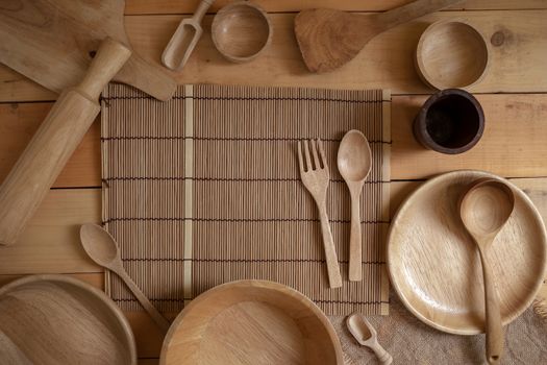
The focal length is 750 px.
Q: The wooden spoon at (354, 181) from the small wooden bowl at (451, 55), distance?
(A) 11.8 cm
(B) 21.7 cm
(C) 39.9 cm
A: (B)
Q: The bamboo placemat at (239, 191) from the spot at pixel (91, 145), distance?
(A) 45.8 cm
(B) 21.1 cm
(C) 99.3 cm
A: (B)
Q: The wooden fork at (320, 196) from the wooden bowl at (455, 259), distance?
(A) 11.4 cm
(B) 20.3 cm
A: (B)
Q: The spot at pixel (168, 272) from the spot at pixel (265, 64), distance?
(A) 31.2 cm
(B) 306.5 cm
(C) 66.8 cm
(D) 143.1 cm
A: (A)
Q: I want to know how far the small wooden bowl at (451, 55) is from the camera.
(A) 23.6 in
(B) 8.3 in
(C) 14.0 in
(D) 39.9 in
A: (D)
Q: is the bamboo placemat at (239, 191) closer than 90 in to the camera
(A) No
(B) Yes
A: (B)
